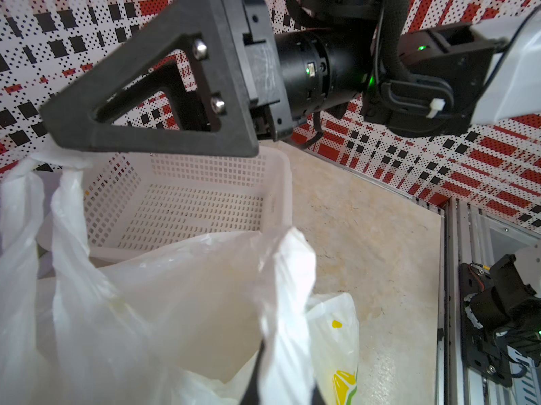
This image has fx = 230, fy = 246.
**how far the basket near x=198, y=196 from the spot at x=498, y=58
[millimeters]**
494

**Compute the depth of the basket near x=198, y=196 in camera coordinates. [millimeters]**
519

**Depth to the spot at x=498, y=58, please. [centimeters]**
13.4

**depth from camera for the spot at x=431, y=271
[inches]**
18.5

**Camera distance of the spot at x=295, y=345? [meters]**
0.076

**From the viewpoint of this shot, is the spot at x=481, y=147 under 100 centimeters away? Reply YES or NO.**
YES.

